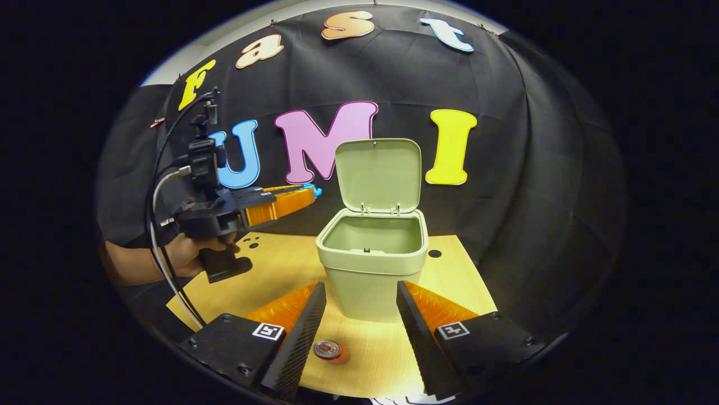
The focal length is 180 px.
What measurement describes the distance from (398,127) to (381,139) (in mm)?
201

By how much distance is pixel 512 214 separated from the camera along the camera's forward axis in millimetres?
535

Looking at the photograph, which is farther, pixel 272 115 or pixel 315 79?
pixel 272 115

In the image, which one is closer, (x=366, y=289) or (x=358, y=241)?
(x=366, y=289)

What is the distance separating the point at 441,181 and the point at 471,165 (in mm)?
130

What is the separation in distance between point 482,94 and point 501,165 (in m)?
0.29

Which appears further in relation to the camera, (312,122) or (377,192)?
(312,122)

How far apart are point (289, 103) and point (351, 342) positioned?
798 mm

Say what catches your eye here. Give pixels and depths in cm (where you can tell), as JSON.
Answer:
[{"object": "bin", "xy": [367, 269], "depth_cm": 27.1}, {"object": "tabletop", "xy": [281, 269], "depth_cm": 60.7}, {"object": "pop can", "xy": [327, 350]}]

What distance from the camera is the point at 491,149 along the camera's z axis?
1.525 ft

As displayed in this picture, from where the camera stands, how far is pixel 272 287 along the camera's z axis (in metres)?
0.51

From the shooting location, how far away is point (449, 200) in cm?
60.5

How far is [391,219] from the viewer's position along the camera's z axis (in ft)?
1.42

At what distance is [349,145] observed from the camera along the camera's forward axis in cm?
36.6

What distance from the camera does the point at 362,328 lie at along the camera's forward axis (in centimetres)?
36.1

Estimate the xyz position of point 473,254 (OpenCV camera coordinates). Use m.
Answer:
(0.544, 0.243, 0.726)

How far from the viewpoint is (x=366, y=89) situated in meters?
0.44

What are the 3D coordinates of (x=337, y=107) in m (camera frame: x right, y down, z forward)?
(-0.071, -0.355, 0.475)
